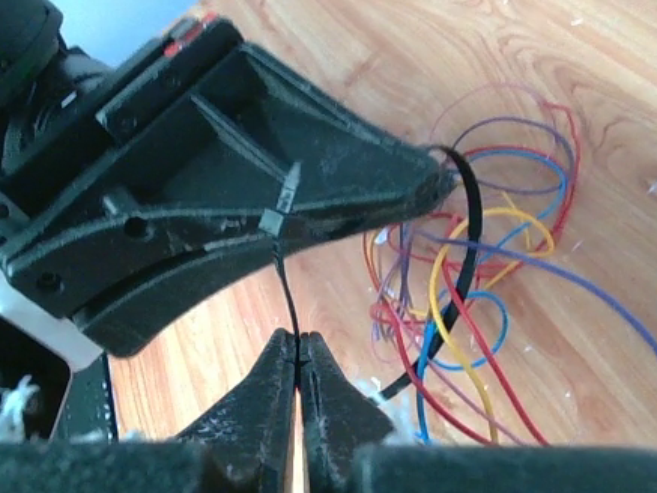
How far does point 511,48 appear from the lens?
0.410 metres

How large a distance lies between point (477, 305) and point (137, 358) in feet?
0.827

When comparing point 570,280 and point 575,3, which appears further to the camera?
point 575,3

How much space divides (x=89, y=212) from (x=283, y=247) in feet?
0.196

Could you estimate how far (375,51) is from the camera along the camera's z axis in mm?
484

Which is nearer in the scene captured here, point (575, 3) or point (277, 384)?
point (277, 384)

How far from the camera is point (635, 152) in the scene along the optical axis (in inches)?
12.75

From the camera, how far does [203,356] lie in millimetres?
395

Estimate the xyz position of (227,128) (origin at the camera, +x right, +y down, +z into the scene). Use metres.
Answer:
(-0.029, -0.034, 0.167)

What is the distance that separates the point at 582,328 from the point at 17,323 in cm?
24.8

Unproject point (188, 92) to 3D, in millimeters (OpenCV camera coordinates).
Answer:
(-42, -46, 174)

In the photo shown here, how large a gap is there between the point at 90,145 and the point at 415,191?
10.5 cm

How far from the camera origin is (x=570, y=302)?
11.68 inches

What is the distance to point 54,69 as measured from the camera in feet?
0.738

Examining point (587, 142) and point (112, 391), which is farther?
point (112, 391)

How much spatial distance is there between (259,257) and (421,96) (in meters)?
0.298

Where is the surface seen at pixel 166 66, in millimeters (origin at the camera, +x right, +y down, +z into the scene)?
(-48, -53, 172)

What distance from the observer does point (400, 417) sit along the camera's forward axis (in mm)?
307

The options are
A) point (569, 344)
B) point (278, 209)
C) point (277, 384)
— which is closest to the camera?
point (277, 384)

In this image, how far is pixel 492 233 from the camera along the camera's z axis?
1.113ft

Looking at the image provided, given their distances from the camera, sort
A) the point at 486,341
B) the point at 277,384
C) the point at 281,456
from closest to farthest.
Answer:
the point at 281,456 → the point at 277,384 → the point at 486,341

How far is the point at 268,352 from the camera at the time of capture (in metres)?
0.125

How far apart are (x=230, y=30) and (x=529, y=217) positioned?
0.216m
